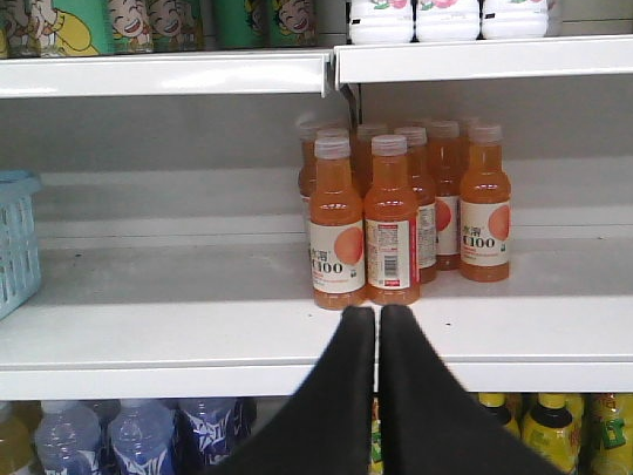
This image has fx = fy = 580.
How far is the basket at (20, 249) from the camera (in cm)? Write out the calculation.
Real size ≈ 16.0 cm
Edge pixels: (20, 171), (20, 304)
Size in the image = 304 - 171 = 133 px
Distance = focal length * real size / size in the image = 580 * 16.0 / 133 = 69.8 cm
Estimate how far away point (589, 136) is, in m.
0.840
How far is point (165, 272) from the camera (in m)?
0.799
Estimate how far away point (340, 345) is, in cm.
9.7
